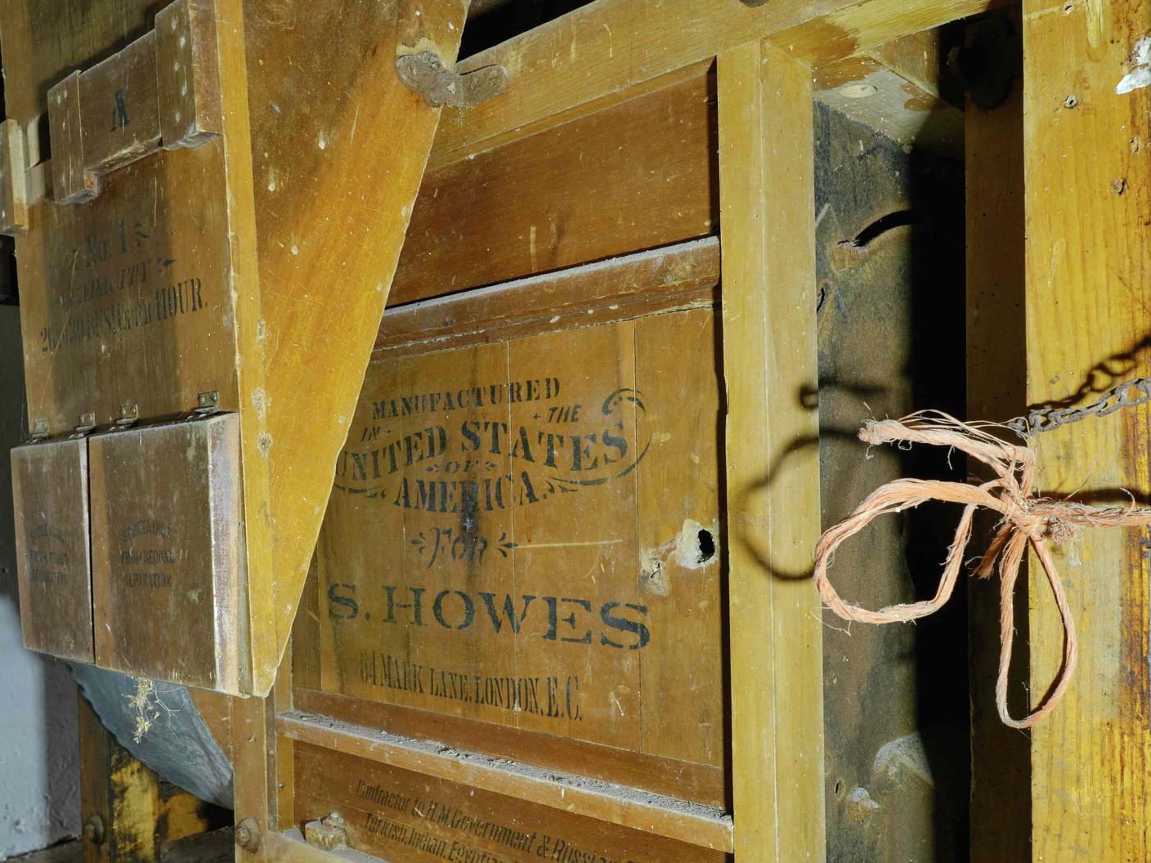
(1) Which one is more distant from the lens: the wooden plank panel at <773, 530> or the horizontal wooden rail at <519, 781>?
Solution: The horizontal wooden rail.
